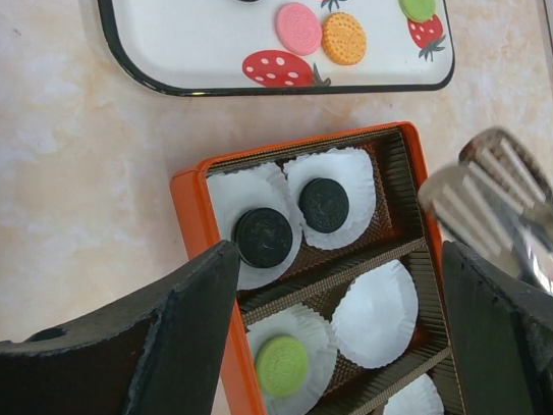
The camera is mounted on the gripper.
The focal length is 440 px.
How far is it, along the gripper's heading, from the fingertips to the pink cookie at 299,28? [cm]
27.5 centimeters
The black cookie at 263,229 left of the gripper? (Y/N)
Y
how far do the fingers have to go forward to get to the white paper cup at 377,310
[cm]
9.7 centimeters
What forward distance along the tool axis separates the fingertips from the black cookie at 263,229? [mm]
112 millimeters
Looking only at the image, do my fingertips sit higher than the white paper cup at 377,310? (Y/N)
Y
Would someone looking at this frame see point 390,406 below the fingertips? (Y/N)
Y
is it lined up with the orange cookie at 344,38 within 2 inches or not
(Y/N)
N
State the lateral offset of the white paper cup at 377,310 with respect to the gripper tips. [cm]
Right: 3.5 centimeters
